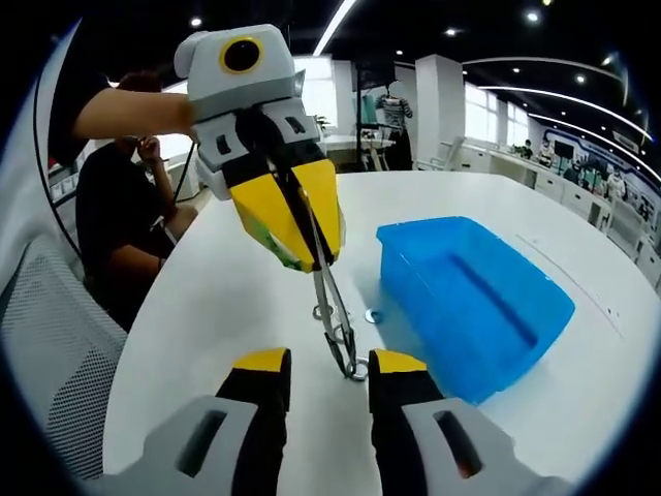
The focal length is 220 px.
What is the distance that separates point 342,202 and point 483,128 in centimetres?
568.9

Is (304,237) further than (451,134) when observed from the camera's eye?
No

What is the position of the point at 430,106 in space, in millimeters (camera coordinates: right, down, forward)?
(1770, -2622, 2998)

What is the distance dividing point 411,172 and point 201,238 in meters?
0.631

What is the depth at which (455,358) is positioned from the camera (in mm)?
106

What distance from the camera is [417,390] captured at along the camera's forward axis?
0.067 meters

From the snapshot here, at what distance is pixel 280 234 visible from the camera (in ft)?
0.263

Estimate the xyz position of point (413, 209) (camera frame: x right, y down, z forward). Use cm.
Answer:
(14.9, -7.8, 37.3)

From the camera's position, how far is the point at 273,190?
8.7cm

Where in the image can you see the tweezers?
(328, 289)

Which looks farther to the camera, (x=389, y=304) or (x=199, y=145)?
(x=389, y=304)

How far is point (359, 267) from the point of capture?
236 millimetres

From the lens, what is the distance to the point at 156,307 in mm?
182

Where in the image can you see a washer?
(355, 368)

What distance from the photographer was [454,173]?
0.675 m

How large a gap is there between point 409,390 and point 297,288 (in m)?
0.157

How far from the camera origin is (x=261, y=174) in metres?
0.091

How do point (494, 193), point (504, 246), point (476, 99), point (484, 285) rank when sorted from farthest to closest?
point (476, 99), point (494, 193), point (484, 285), point (504, 246)

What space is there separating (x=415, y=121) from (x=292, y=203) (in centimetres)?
471.9
